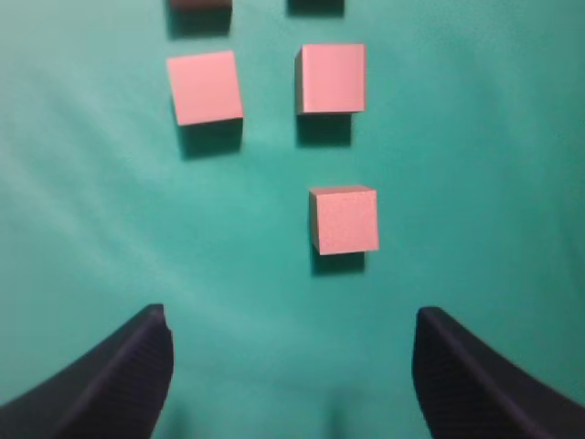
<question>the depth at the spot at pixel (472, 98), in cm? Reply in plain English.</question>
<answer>In camera coordinates, the spot at pixel (472, 98) has a depth of 24.7 centimetres.</answer>
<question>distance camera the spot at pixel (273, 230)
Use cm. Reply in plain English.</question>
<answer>Seen from the camera, the spot at pixel (273, 230) lies at a depth of 24.9 centimetres.</answer>
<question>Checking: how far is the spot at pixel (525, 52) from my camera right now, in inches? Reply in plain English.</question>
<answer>The camera sees the spot at pixel (525, 52) at a depth of 9.7 inches.</answer>
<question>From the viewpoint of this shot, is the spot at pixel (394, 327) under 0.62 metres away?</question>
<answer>yes</answer>
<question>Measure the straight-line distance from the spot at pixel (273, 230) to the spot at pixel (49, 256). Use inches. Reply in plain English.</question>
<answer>The actual distance between the spot at pixel (273, 230) and the spot at pixel (49, 256) is close to 4.7 inches.</answer>
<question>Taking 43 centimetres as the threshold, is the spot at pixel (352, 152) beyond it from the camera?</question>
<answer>no</answer>
